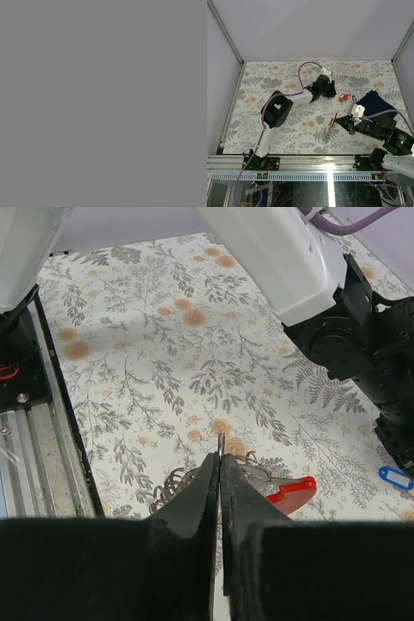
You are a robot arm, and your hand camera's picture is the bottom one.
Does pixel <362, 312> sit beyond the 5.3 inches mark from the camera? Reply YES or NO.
YES
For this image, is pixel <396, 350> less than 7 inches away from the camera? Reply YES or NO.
NO
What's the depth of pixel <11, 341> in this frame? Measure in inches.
18.3 inches
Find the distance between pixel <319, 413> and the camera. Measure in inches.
19.8 inches
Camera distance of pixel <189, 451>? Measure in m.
0.456 metres
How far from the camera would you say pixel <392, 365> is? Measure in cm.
28.8 centimetres
